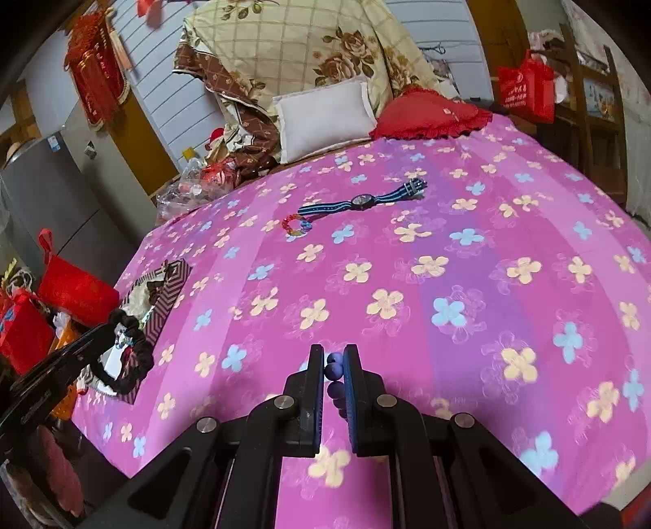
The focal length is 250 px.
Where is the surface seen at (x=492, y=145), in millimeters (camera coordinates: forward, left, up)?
(440, -404, 350)

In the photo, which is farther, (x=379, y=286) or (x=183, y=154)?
(x=183, y=154)

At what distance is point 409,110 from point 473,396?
0.81m

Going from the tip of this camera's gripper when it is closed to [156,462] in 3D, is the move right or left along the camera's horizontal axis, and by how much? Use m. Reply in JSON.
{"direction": "left", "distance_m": 0.049}

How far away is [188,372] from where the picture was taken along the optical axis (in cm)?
30.2

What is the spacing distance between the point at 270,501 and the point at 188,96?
1.53 metres

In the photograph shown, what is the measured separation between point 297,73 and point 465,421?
48.74 inches

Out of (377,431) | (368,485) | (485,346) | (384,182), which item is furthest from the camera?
(384,182)

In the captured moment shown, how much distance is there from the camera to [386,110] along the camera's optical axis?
724 mm

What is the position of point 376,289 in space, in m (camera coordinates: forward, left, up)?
(0.287, -0.056, -0.002)

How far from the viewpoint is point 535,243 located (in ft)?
0.78

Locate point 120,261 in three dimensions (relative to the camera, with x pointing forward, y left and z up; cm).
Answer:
(121.1, 134.6, 17.9)

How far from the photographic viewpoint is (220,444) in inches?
2.40

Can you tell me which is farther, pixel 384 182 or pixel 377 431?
pixel 384 182

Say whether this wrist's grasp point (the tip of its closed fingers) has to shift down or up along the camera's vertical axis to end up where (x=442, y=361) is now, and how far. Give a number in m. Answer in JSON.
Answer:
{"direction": "down", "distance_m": 0.029}

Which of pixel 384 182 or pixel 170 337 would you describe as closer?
pixel 170 337

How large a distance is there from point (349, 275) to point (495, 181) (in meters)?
0.33

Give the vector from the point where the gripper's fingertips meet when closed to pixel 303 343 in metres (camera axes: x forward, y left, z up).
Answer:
(0.143, 0.028, -0.024)

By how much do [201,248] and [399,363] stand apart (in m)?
0.55

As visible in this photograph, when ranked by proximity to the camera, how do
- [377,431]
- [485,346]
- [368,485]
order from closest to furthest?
[377,431], [368,485], [485,346]

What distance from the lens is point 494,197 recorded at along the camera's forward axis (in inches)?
12.55

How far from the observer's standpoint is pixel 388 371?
21.6 centimetres

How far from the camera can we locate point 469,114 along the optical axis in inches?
20.29

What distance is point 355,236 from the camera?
1.215 feet

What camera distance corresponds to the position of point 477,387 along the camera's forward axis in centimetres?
17.2

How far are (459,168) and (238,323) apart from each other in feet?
1.62

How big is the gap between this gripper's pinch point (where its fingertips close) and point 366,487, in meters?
0.13
